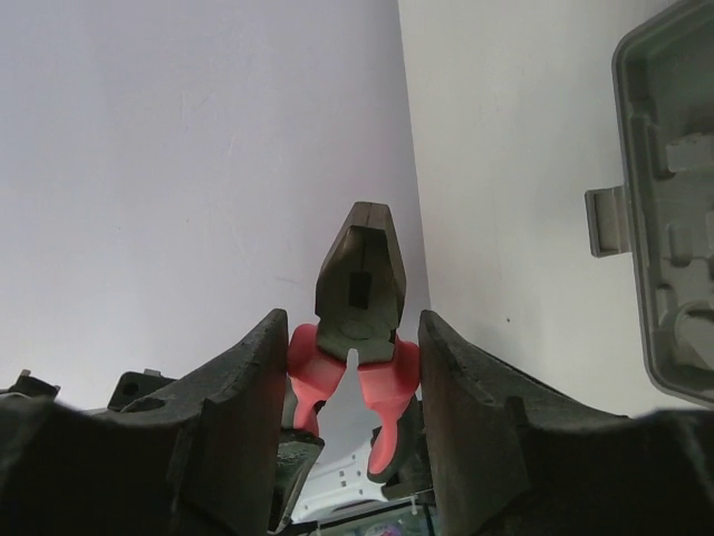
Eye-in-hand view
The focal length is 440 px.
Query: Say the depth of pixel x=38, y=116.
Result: 602 mm from the camera.
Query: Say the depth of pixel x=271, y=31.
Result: 652 mm from the camera.
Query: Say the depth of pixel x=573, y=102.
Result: 316 mm from the camera.
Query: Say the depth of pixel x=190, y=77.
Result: 635 mm from the camera.
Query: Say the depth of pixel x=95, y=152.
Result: 621 mm from the camera.
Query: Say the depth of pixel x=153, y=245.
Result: 650 mm from the camera.
